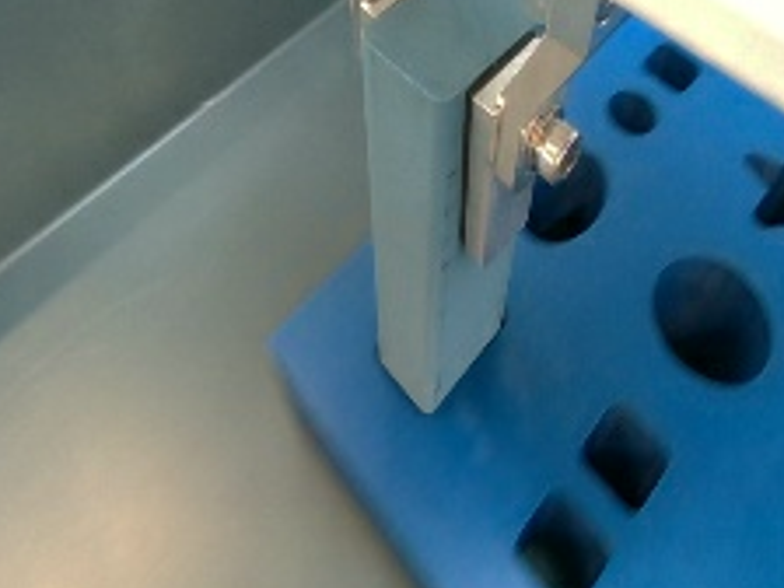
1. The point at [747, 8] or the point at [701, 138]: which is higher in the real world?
It's the point at [747, 8].
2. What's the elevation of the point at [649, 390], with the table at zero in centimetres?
Its height is 4.9cm.
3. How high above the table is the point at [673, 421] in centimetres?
Its height is 4.9cm.
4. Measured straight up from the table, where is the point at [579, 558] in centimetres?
It's 3.4cm up.
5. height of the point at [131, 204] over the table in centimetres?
It's 0.0cm up.
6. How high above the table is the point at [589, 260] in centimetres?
It's 4.9cm up.
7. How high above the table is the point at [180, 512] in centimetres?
It's 0.0cm up.
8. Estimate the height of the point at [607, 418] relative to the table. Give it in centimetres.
Its height is 4.5cm.
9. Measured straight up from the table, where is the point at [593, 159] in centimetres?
Its height is 4.7cm.
